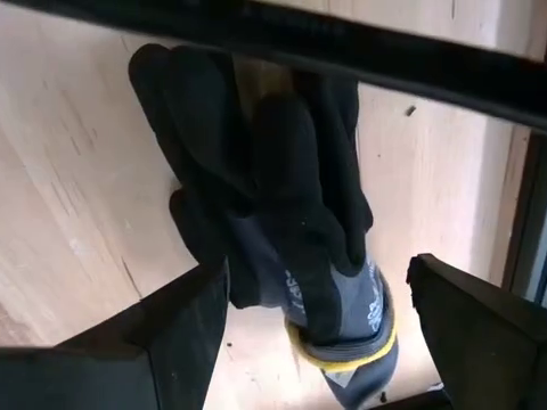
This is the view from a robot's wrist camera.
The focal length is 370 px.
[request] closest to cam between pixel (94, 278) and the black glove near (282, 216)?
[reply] The black glove near (282, 216)
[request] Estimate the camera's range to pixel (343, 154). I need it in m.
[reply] Approximately 0.13 m
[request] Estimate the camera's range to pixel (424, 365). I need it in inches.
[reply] Approximately 11 in
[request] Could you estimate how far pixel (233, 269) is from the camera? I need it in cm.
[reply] Approximately 16 cm
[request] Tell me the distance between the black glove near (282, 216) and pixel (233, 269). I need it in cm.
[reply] Approximately 5 cm
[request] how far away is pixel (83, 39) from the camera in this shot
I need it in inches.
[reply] Approximately 5 in
